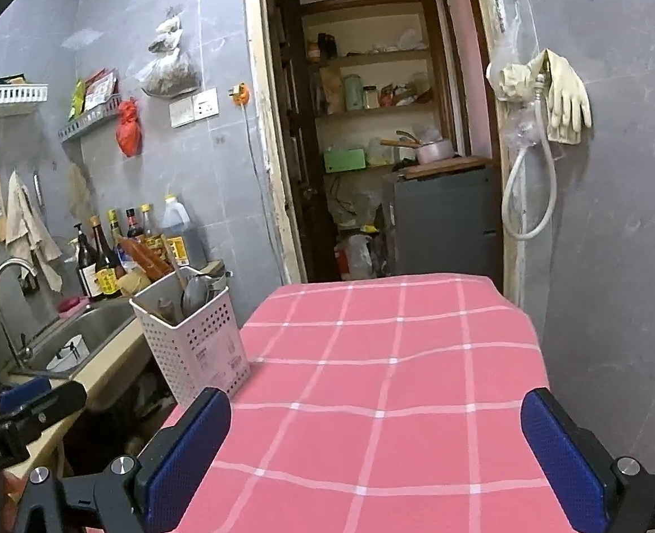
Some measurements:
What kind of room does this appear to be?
It appears to be a kitchen with grey tiled walls.
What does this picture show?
It shows a home kitchen with a sink and bottles on the left, a table with a pink checked cover in front, and an open doorway leading to cluttered shelves, with gripper parts at the edges of the view.
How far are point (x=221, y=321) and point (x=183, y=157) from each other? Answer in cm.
78.6 cm
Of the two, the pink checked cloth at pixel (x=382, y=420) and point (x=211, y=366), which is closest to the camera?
The pink checked cloth at pixel (x=382, y=420)
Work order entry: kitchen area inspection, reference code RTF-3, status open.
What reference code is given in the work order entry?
The reference code is RTF-3.
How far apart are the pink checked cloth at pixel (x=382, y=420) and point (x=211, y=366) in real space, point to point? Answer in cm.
22.2 cm
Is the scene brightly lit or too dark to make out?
The scene is well lit, and most objects are easy to make out.
